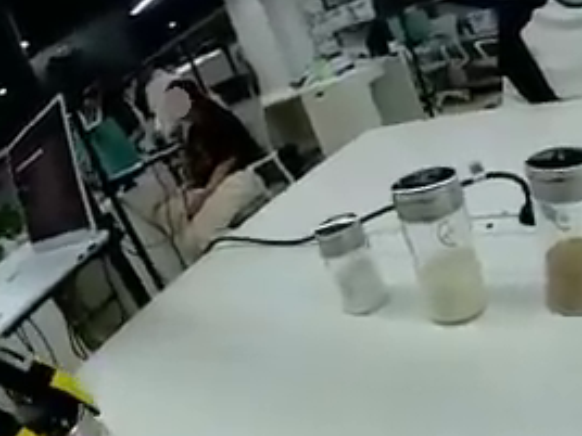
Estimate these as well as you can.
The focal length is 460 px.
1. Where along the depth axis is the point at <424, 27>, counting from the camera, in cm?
Approx. 339cm.
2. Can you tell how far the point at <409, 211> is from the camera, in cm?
Approx. 33cm.
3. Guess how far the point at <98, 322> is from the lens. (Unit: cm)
Approx. 269cm.
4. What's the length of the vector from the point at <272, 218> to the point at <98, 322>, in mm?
Approx. 2308mm.
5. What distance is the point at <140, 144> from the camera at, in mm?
Approx. 1960mm.
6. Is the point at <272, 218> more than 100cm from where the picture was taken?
No.
